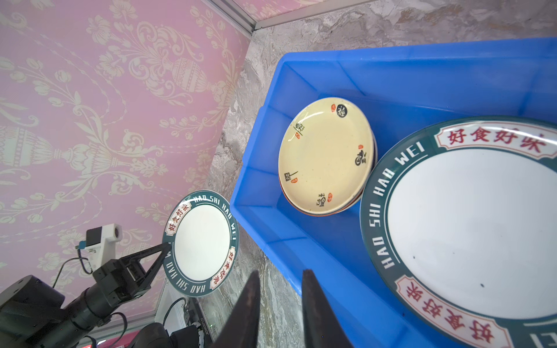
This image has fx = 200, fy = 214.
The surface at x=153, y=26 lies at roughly 484 mm from the camera.
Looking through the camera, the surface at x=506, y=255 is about 160 mm away.
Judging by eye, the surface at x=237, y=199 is 318 mm from the camera.
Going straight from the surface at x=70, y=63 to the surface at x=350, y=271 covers 663 mm.
